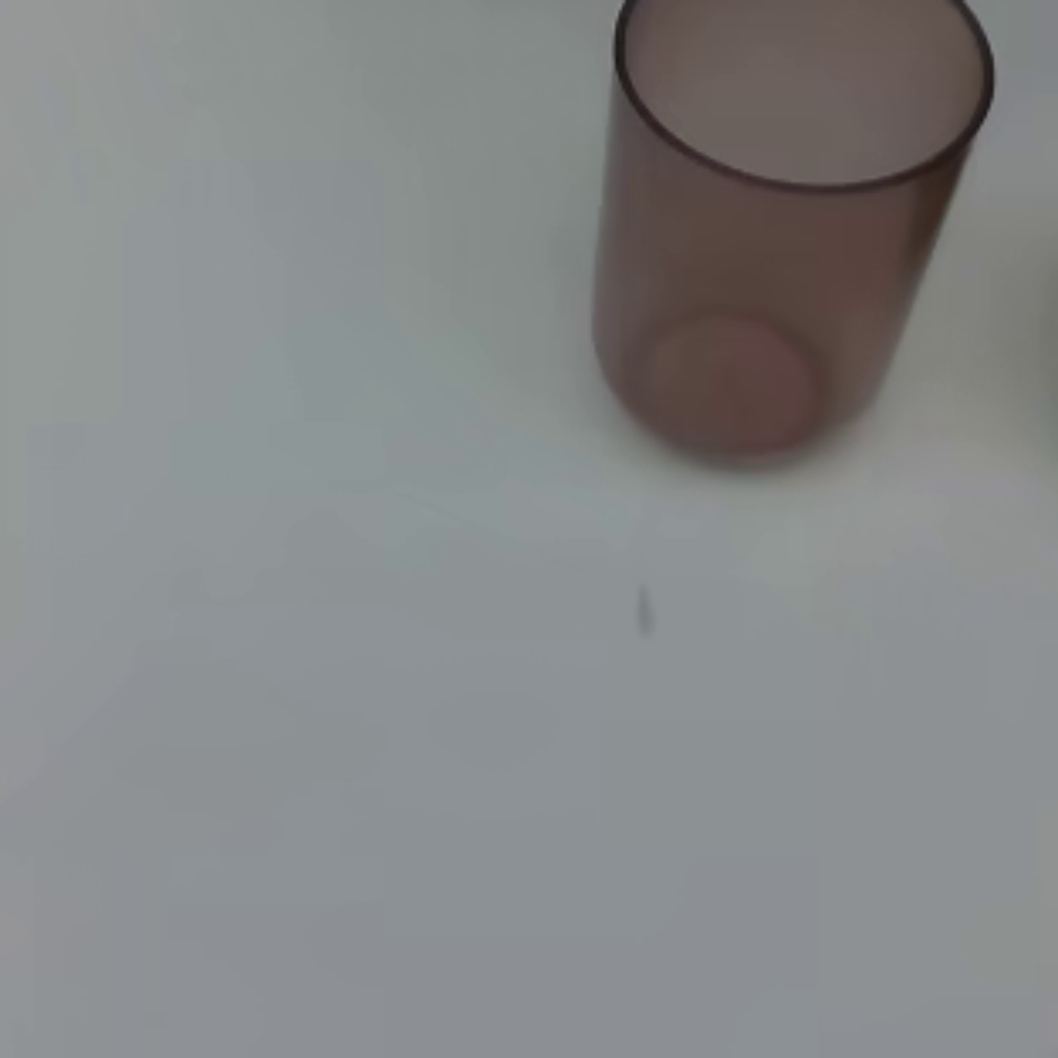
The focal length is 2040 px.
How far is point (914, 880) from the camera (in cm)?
38.3
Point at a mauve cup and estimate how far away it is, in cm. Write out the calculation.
Pixel: (802, 96)
Edges: (607, 184), (944, 211)
Apparent span = √((944 - 607)² + (211 - 184)²) = 338 px
Actual span ≈ 6.2 cm
Depth = focal length · actual span / apparent span = 2040 · 6.2 / 338 = 37.4 cm
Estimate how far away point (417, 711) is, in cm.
40.3
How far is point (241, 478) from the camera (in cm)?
43.5
